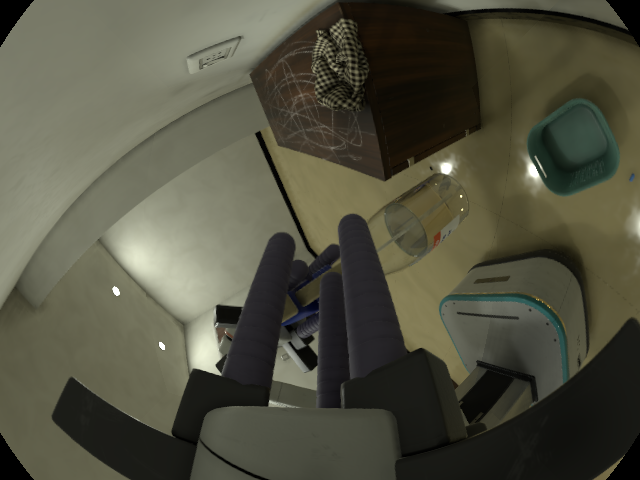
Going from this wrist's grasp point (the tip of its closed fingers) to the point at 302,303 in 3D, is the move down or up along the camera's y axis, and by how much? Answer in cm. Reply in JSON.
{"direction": "down", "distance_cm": 4.6}

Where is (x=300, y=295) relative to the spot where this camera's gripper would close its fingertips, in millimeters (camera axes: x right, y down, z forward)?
(-17, 40, 33)

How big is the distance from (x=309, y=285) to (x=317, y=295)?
0.40 inches

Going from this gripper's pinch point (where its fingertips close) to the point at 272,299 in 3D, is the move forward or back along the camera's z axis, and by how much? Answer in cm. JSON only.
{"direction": "back", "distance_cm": 5.6}

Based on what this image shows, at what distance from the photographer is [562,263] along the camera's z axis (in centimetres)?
32.7

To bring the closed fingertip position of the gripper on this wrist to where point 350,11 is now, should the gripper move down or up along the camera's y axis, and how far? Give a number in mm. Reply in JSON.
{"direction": "up", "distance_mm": 331}

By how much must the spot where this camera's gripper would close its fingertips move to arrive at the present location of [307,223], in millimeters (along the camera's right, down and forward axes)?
(-174, -233, 2963)

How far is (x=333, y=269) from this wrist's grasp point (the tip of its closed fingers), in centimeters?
4.0

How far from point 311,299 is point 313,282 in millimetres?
14

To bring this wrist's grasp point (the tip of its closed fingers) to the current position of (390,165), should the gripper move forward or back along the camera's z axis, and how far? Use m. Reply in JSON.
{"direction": "forward", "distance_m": 0.228}

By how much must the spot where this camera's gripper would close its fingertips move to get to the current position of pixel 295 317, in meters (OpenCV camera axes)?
(-0.021, 0.057, 0.029)

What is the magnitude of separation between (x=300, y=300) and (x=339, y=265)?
0.136ft

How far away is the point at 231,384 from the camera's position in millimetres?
52

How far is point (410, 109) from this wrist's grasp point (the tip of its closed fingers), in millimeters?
343

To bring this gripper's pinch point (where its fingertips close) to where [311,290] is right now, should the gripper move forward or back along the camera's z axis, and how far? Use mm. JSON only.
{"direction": "forward", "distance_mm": 32}

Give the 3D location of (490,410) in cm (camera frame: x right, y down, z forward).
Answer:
(47.7, 47.7, 36.9)

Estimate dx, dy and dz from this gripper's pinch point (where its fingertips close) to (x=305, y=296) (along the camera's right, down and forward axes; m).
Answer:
(-0.013, 0.040, 0.032)

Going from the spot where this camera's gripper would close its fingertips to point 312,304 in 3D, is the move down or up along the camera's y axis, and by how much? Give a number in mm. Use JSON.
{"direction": "down", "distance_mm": 54}

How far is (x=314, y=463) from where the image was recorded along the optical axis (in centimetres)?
2.3

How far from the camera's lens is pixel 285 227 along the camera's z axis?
3.486 m
